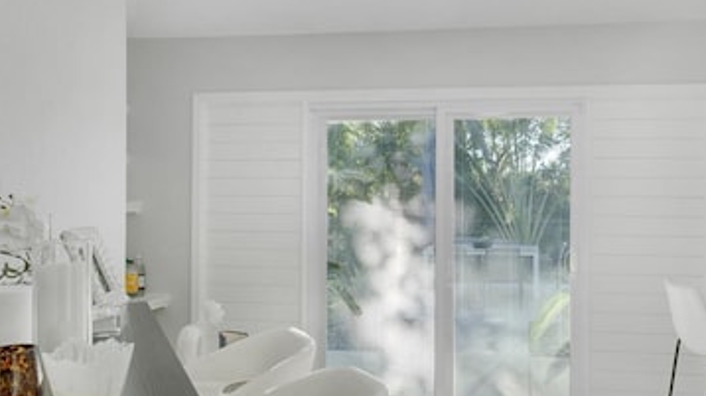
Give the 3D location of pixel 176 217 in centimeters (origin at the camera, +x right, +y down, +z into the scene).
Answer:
(-112, 13, 426)

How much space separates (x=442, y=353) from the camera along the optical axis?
12.6ft

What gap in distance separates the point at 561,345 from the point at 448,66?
6.15 ft

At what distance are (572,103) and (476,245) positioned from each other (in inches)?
41.9

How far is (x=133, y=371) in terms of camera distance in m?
1.50

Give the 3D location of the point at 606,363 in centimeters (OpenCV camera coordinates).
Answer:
(151, 99, 349)

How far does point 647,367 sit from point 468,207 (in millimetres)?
1438

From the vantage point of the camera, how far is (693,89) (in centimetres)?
335

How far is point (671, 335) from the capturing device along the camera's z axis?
337 cm

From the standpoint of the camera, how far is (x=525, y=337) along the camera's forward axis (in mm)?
3719

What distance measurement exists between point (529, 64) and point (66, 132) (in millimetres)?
2479

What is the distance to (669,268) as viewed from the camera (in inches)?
133

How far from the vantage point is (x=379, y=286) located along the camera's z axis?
3982 millimetres

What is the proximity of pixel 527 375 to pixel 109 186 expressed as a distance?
256 centimetres

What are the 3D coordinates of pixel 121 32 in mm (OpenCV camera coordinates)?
(-1015, -742, 2974)

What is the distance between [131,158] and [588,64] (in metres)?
3.00

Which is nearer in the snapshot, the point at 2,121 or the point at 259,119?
the point at 2,121

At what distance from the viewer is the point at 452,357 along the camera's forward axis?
3.83 metres

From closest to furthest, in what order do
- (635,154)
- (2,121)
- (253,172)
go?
1. (2,121)
2. (635,154)
3. (253,172)

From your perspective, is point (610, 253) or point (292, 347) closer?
point (292, 347)

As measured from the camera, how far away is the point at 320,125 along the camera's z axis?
4120 millimetres

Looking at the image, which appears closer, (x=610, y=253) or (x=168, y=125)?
(x=610, y=253)

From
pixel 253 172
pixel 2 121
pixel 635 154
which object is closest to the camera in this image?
pixel 2 121
